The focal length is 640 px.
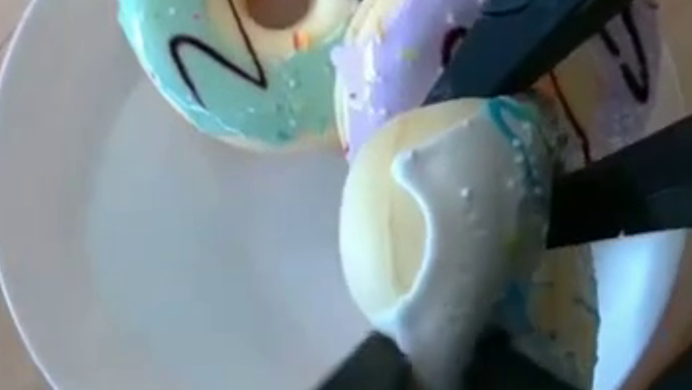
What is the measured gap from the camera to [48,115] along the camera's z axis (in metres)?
0.198

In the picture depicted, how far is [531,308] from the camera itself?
10.1cm

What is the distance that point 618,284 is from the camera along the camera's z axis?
0.175 m

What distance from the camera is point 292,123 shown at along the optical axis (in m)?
0.158

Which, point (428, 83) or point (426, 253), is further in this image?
point (428, 83)

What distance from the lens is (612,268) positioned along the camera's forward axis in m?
0.176

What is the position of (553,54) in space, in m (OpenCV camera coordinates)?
(0.032, -0.022, 0.099)

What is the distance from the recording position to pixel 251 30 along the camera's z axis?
16.0 centimetres

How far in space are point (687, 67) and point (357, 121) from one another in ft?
0.424

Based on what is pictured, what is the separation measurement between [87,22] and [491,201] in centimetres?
15.6

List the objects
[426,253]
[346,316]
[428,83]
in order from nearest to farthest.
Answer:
[426,253]
[428,83]
[346,316]

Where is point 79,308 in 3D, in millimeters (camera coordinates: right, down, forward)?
(-75, 32, 183)

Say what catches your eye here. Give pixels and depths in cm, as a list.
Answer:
- white plate (125,266): 18.9 cm
- lilac-iced donut (430,10): 11.4 cm
- green-iced donut (253,10): 16.1 cm

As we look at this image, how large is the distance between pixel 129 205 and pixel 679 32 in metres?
0.175

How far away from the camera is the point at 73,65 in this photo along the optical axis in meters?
0.201

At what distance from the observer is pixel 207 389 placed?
0.180 m

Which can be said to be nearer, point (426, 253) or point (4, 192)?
point (426, 253)

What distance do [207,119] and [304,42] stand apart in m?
0.030
